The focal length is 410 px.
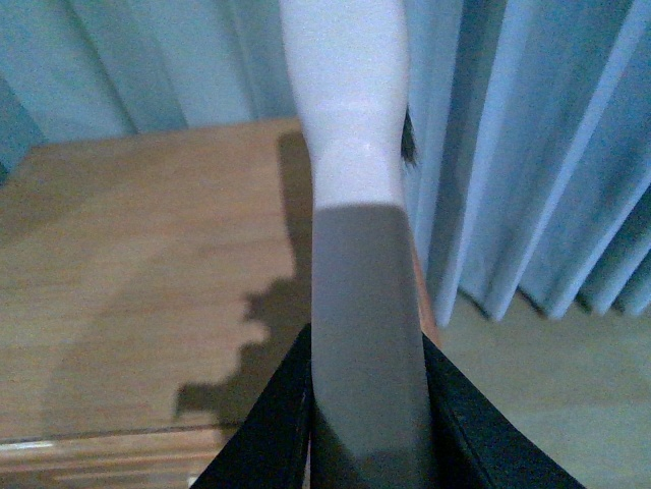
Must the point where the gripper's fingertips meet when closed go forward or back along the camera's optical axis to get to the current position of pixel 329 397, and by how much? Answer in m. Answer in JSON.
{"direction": "back", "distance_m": 0.024}

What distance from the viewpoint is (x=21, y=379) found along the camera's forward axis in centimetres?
32.4

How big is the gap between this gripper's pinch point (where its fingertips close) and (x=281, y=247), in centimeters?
29.7

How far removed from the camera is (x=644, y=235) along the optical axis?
26.92 inches

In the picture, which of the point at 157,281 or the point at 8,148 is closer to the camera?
the point at 157,281

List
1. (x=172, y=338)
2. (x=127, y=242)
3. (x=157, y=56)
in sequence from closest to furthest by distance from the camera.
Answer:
(x=172, y=338) → (x=127, y=242) → (x=157, y=56)

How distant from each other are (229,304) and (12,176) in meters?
0.38

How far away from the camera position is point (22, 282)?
390 millimetres

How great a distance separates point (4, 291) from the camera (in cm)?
38.5

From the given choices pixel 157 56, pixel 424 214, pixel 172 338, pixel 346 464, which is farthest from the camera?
pixel 424 214

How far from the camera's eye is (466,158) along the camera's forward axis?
0.56 metres

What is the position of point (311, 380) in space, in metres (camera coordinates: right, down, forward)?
(-0.003, 0.026, 0.081)

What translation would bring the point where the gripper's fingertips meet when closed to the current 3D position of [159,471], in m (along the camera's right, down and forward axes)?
(-0.122, 0.130, 0.175)

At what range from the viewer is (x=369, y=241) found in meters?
0.09

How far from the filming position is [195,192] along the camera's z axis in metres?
0.46

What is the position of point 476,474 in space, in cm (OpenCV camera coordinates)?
(2.3, 3.4, 6.0)

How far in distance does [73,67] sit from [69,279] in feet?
0.96

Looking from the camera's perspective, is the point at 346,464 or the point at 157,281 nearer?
the point at 346,464

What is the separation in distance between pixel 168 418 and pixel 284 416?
269 mm

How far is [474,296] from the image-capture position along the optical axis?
894mm

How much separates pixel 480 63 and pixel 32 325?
21.20 inches

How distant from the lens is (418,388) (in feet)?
0.25

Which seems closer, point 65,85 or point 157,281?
point 157,281

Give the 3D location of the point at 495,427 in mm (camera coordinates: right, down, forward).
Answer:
(28, 30, 67)

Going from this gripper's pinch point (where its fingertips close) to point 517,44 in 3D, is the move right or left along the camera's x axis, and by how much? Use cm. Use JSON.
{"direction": "right", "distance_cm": 20.3}

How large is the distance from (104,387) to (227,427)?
0.355 ft

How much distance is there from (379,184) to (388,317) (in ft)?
0.10
